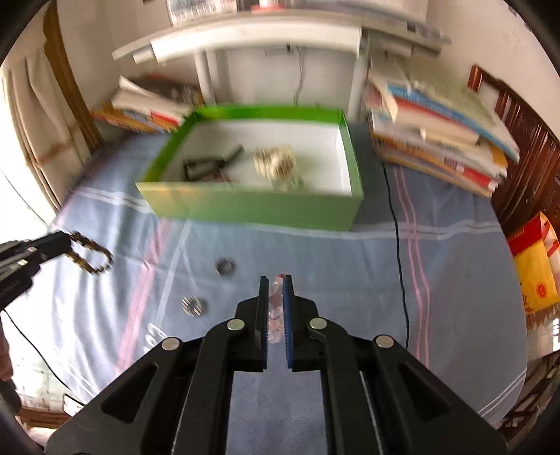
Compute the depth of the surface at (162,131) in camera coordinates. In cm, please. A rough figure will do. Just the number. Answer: 41
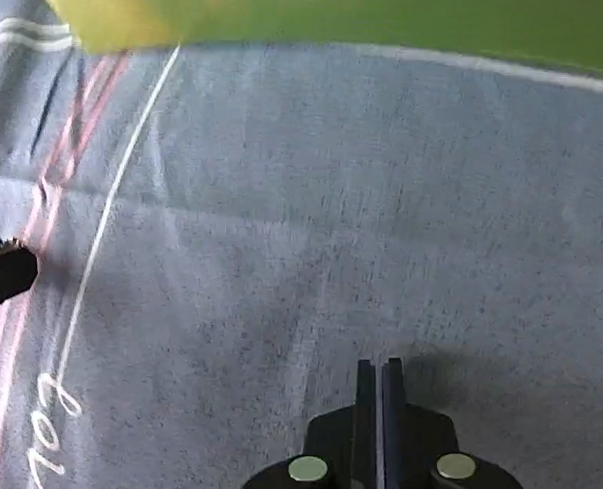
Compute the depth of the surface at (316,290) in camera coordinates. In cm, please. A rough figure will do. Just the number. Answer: 15
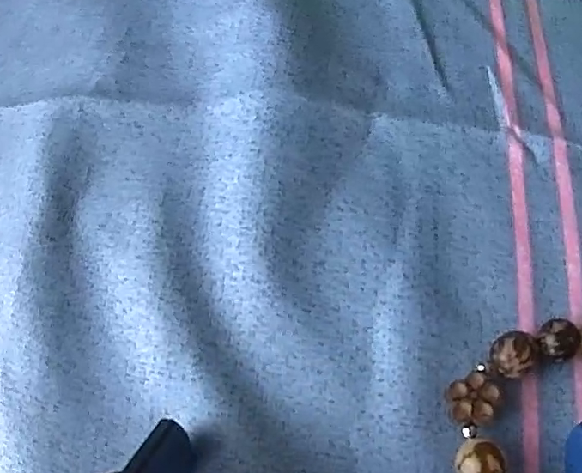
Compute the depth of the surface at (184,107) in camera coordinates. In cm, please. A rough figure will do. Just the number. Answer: 16
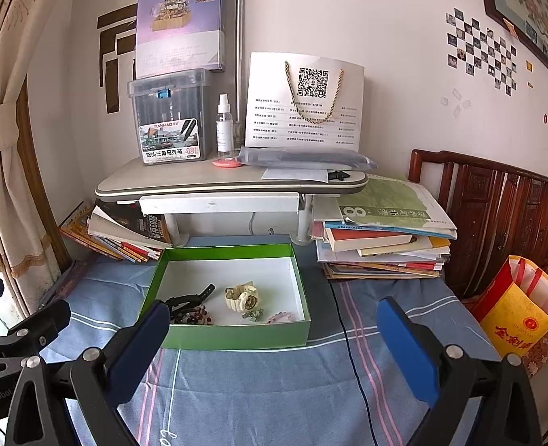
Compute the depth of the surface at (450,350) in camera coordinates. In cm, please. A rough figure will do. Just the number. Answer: 6
